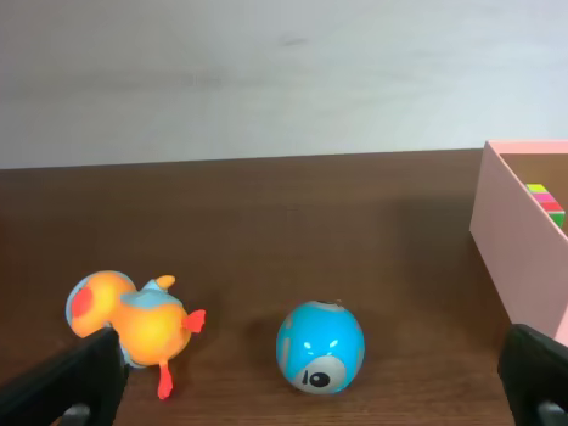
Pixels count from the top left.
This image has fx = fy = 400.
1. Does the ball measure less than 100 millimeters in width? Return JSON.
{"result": true}
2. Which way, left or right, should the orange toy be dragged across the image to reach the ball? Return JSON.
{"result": "right"}
